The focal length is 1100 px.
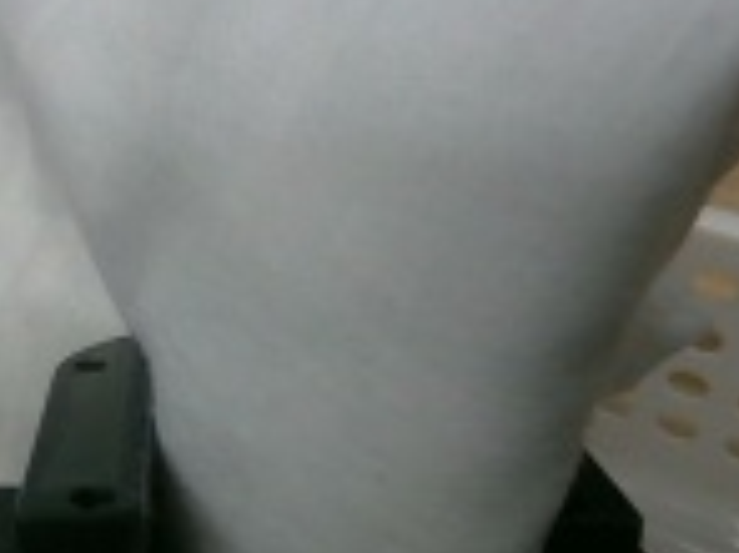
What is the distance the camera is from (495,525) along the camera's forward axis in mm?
75

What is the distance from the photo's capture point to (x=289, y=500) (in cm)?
7.9

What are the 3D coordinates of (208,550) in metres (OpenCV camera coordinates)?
(-0.012, 0.021, 0.082)

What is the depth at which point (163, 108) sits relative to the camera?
88 millimetres

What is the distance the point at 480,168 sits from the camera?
0.071m

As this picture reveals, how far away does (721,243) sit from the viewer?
225 mm

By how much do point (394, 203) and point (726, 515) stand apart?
0.715 feet

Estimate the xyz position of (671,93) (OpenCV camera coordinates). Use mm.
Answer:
(17, -10, 68)

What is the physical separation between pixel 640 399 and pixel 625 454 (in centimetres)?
2.0

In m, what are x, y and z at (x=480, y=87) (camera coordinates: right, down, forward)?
(0.006, -0.012, 0.071)

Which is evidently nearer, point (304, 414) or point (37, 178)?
point (304, 414)

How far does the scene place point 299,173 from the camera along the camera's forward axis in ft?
0.257

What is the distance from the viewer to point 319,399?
0.252 ft

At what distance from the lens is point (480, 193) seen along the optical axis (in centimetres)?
7.1

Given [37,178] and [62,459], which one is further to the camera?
[37,178]

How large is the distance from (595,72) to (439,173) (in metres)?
0.011

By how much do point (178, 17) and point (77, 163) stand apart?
0.016 meters

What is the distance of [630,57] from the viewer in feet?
0.223

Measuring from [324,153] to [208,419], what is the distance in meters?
0.022

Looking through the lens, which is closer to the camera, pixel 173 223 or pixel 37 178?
pixel 173 223
